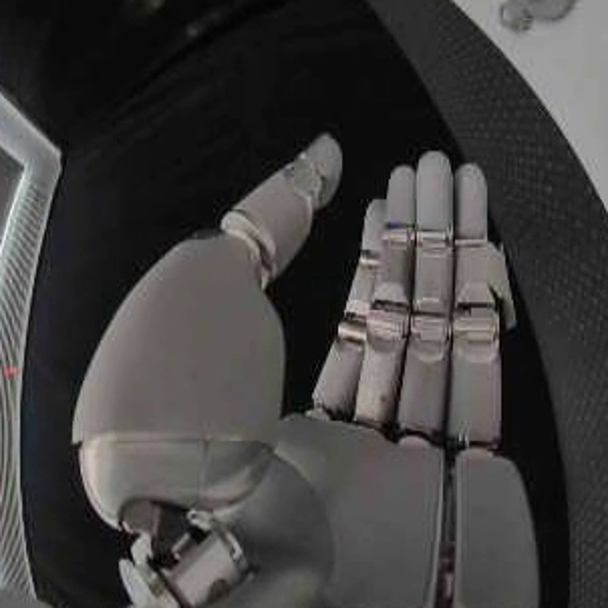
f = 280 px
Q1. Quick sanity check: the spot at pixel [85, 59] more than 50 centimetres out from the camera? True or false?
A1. true

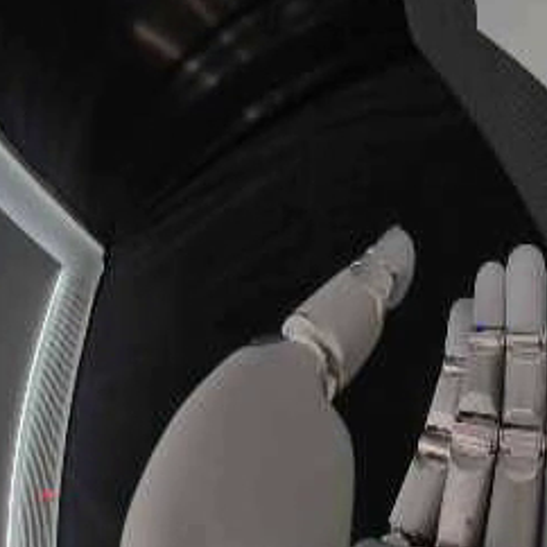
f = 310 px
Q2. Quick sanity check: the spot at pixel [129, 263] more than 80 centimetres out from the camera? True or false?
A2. true

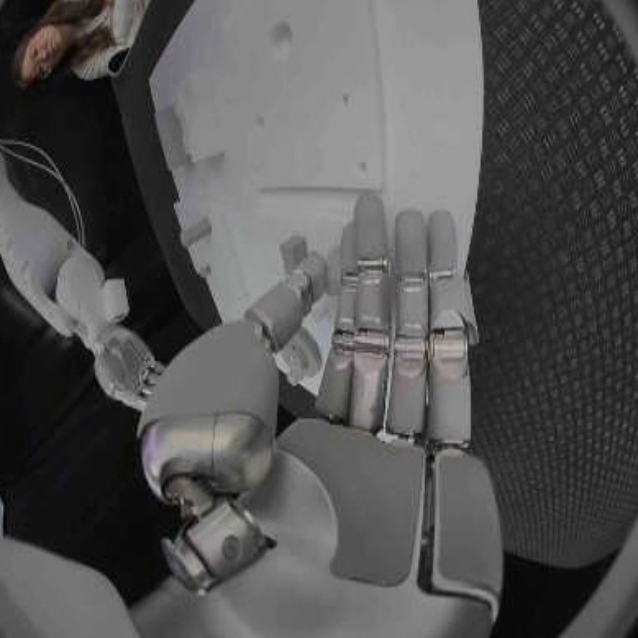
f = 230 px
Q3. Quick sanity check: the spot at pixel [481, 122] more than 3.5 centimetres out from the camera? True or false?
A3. true

